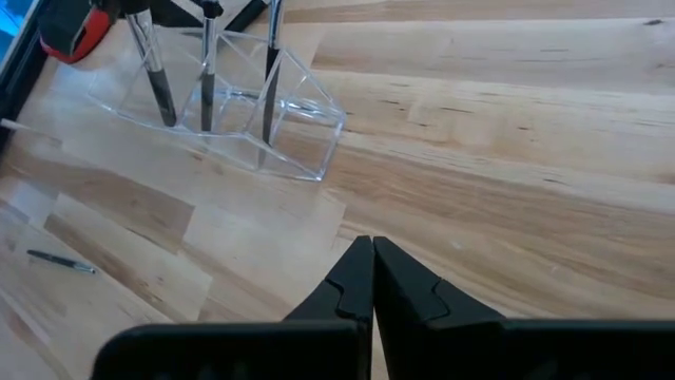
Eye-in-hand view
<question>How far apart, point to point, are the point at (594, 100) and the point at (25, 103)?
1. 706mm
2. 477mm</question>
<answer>1</answer>
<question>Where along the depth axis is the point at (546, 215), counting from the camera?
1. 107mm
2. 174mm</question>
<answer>2</answer>
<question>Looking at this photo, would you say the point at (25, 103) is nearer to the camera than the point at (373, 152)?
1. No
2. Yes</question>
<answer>1</answer>
